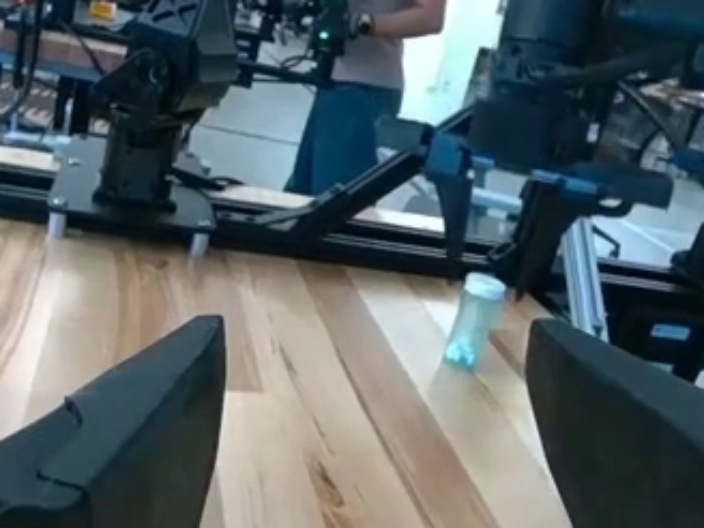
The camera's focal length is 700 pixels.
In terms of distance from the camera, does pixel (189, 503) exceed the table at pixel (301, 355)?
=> No
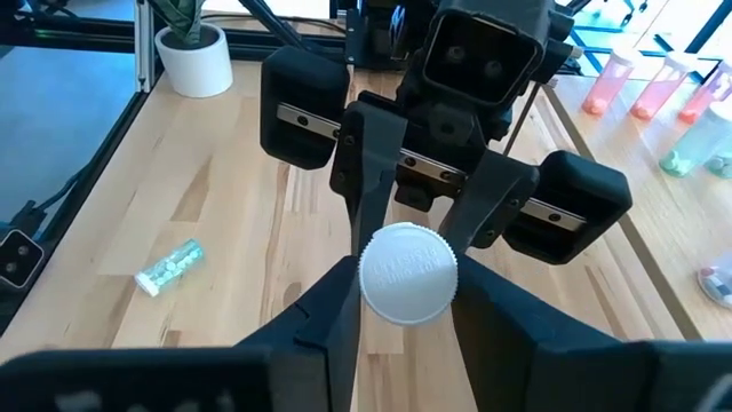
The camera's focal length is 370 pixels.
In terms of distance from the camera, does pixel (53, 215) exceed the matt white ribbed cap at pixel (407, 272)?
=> Yes
